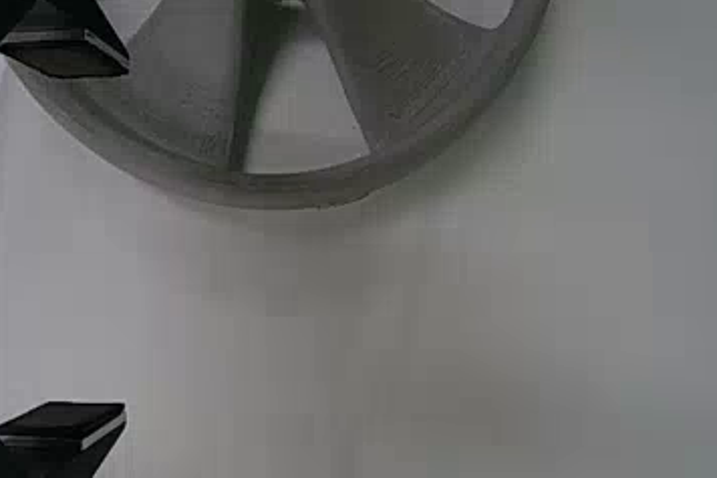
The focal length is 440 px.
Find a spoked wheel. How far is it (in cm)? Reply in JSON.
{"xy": [425, 65], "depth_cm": 23.3}
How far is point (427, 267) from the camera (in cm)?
25.2
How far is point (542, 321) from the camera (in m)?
0.252
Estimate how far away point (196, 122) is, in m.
0.229
